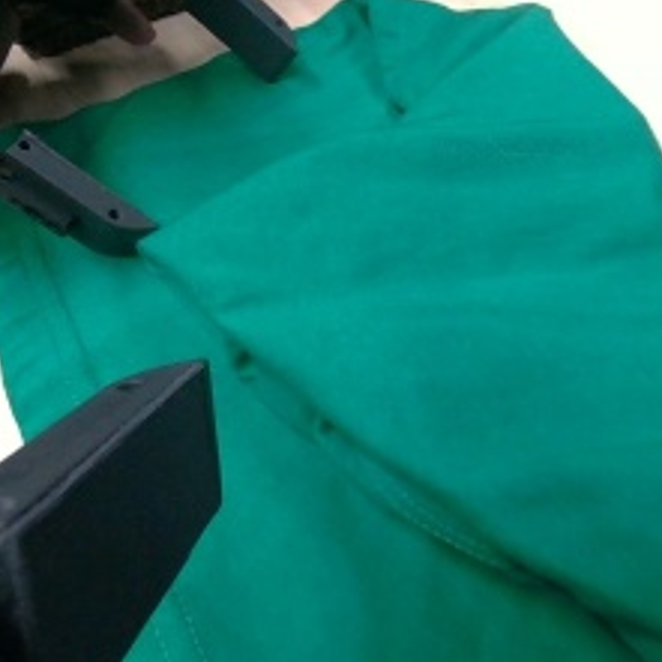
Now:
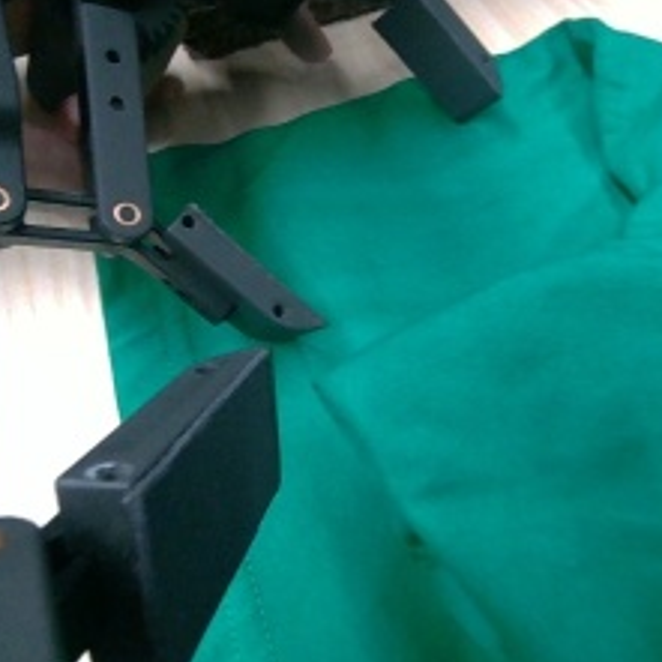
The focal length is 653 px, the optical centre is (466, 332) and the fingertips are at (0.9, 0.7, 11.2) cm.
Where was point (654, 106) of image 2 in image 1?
[421, 47]
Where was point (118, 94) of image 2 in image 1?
out of view
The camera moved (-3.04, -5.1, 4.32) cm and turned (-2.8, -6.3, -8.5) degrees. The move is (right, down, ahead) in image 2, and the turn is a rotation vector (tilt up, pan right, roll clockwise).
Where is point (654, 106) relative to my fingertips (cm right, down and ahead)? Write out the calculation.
In image 1: (421, 47)
Lens distortion: small
Without the rotation = (421, 47) rotated by (2.8, 6.3, 8.5) degrees = (539, 9)
Parallax in x = 539 - 654 = -115 px
Pixels from centre = 539 - 466 = 73 px
Depth = (focal length × move right - pixels from centre × move ahead) / parallax = (653 × (-3.04) - 73 × 4.32) / (-115) = (-1985.12 - 315.36) / (-115) = -2300.48 / (-115) = 20.0 cm
Right of the camera = (x - centre x) × depth / focal length = (654 - 466) × 20.0 / 653 = 5.8 cm
Down from the camera = (y - centre y) × depth / focal length = (106 - 332) × 20.0 / 653 = -6.9 cm
From the fingertips = (right, down, depth) - fingertips = (5.8, -6.9, 20.0) - (0.9, 0.7, 11.2) = (4.9, -7.6, 8.8) cm
Between the fingers? no
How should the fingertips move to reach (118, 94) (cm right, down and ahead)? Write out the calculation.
In image 1: out of view, so can't triangulate
Estimated depth ≈ 13.6 cm
Right of the camera = (x - centre x) × depth / focal length = (118 - 466) × 13.6 / 653 = -7.2 cm
Down from the camera = (y - centre y) × depth / focal length = (94 - 332) × 13.6 / 653 = -5.0 cm
From the fingertips = (right, down, depth) - fingertips = (-7.2, -5.0, 13.6) - (0.9, 0.7, 11.2) = (-8.1, -5.7, 2.4) cm
Between the fingers? no
